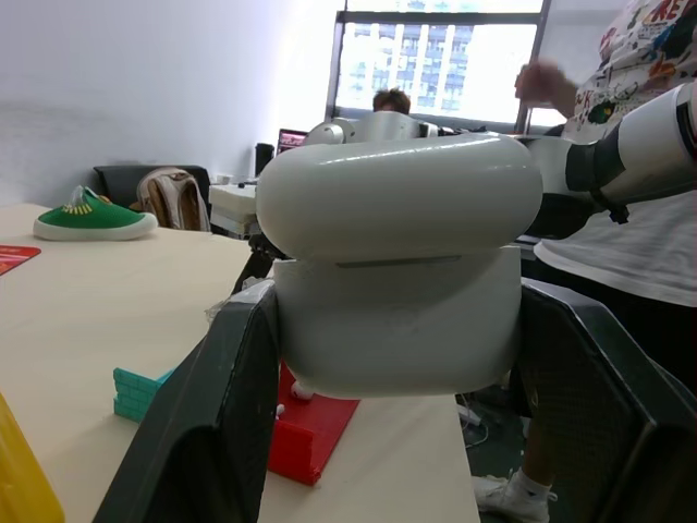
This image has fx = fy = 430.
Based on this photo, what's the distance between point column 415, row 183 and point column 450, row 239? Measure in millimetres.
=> 13
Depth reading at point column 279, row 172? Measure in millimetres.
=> 72
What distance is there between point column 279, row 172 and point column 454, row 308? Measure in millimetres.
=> 43
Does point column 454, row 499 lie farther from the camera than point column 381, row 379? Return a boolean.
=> True
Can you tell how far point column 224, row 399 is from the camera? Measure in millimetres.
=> 60
